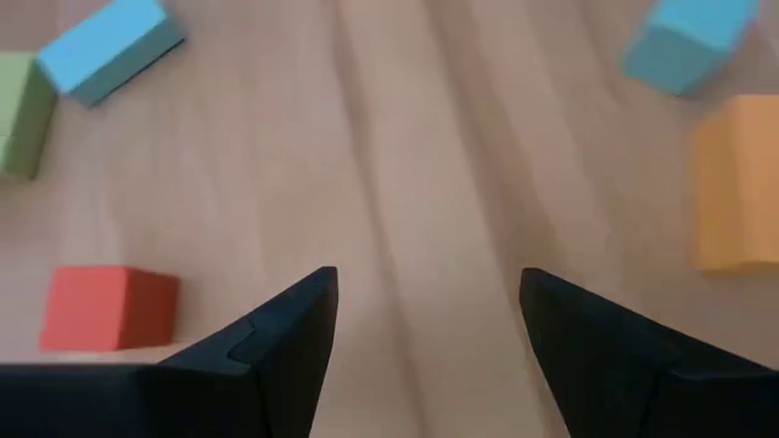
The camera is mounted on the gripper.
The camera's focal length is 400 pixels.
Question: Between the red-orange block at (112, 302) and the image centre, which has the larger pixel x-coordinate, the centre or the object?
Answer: the centre

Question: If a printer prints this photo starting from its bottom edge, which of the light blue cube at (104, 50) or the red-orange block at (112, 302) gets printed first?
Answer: the red-orange block

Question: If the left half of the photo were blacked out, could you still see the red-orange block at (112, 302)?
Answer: no

